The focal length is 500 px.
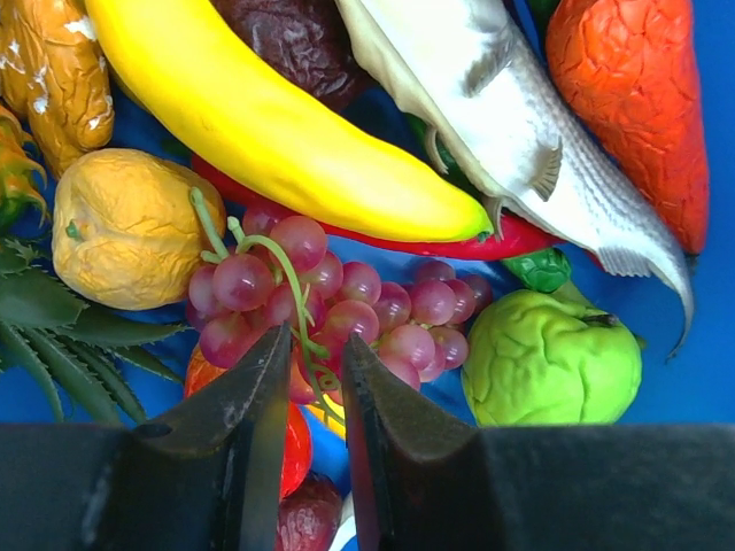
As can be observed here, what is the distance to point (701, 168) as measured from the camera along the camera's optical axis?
0.192 metres

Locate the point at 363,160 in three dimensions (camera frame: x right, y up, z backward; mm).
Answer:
(-1, 33, -144)

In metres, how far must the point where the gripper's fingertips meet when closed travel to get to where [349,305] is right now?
0.023

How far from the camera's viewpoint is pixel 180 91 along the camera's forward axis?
0.133 metres

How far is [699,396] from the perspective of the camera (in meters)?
0.199

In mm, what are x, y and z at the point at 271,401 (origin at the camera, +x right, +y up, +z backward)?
(-22, -29, -111)

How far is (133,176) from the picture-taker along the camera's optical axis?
0.153 m

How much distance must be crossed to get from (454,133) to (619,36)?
4.9 centimetres

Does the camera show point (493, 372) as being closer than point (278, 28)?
No

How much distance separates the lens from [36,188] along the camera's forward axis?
16.7cm

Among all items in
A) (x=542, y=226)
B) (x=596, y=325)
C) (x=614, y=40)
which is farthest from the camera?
(x=596, y=325)

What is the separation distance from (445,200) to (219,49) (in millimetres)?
79

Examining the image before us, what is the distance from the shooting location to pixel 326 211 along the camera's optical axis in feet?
0.485

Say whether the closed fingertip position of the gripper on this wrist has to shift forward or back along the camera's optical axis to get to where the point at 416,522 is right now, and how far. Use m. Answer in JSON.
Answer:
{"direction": "back", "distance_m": 0.095}

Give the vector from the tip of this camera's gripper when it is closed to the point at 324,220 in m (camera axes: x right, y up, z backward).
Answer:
(0.003, 0.037, -0.006)

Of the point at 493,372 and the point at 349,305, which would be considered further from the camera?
the point at 493,372

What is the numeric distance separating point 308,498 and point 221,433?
16.0 cm

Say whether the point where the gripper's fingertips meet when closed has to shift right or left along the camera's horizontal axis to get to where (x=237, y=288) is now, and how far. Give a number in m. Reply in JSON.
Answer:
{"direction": "left", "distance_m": 0.024}

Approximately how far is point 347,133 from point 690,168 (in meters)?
0.129

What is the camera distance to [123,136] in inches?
7.25

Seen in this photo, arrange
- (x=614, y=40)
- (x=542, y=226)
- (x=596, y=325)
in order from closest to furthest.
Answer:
(x=614, y=40)
(x=542, y=226)
(x=596, y=325)

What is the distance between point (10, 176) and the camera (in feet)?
0.503

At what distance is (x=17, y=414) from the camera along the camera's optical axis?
0.181m

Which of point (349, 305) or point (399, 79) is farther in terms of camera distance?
point (349, 305)

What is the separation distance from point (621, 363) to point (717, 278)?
0.237 feet

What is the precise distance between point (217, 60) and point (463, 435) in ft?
0.381

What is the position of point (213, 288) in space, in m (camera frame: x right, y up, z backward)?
(-0.049, -0.004, -0.155)
